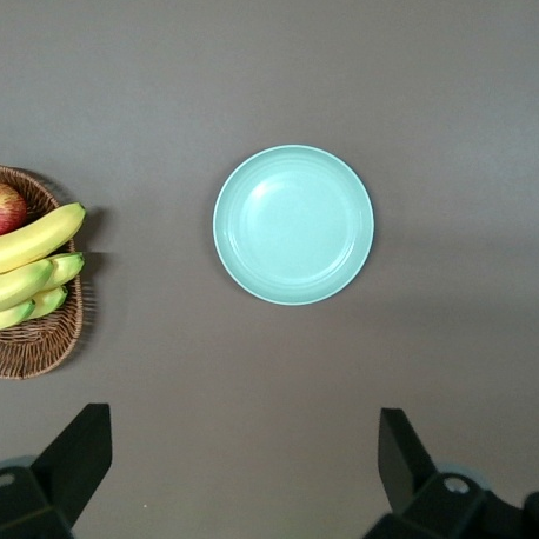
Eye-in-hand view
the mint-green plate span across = 199 mm.
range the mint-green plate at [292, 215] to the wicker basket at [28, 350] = 403 mm.
